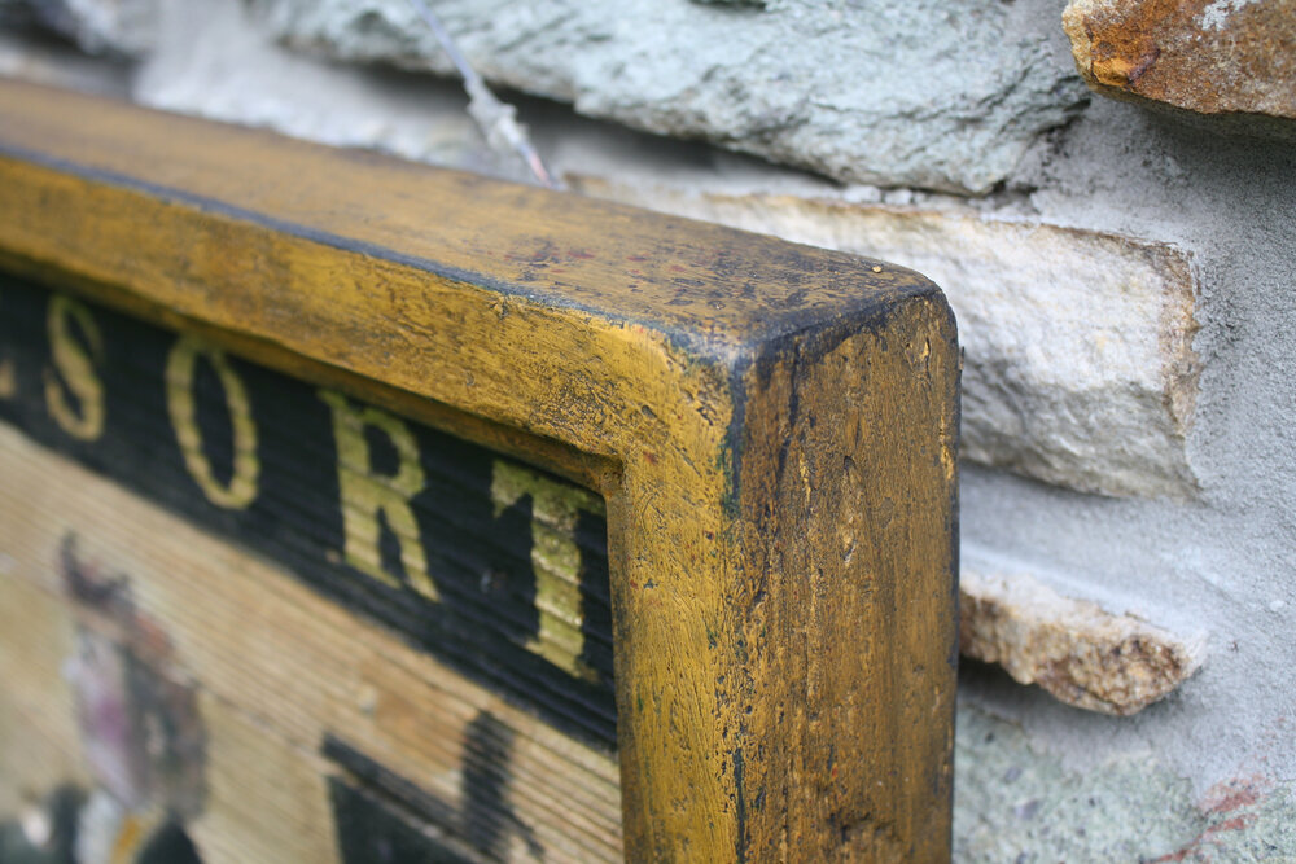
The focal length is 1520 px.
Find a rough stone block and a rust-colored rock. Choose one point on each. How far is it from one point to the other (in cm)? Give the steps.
Rough stone block: at (1024, 330), depth ≈ 43.1 cm
Rust-colored rock: at (1071, 645), depth ≈ 43.4 cm
Offset across the image ≈ 9.1 cm
Depth offset = 43.4 − 43.1 = 0.3 cm
Total distance = √(offset across the image² + depth offset²) = √(9.1² + 0.3²) = 9.1 cm
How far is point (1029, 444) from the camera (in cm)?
44.3
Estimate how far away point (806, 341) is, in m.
0.365
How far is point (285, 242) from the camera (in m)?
0.448
